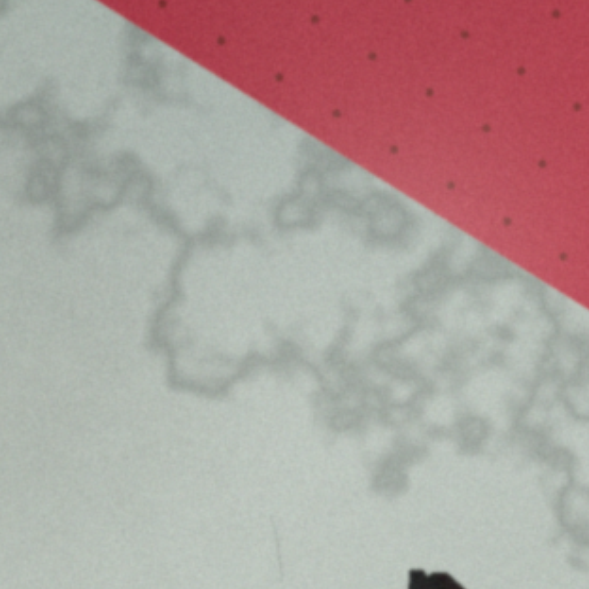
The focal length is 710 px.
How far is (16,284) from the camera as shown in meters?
0.187

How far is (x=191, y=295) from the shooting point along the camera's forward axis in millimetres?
195

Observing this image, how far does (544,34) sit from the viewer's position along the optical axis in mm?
202

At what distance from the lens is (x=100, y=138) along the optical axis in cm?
18.5

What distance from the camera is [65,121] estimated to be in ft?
0.601

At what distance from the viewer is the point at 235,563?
20.6 centimetres

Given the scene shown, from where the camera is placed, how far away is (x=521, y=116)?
0.204m

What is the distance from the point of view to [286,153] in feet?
0.638
